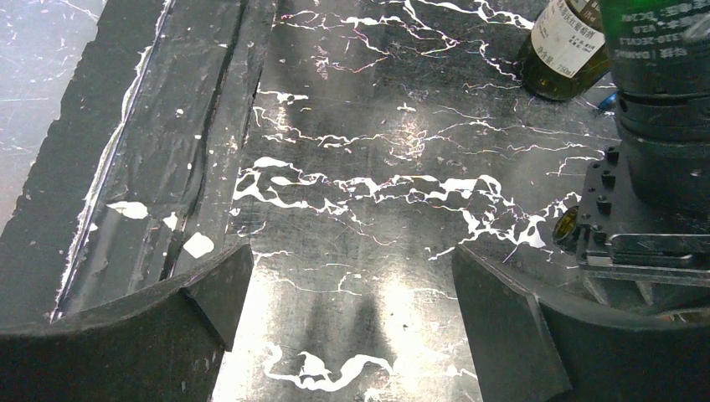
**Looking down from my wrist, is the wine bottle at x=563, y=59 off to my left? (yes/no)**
No

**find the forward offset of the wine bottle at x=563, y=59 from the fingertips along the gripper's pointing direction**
About 19.1 cm

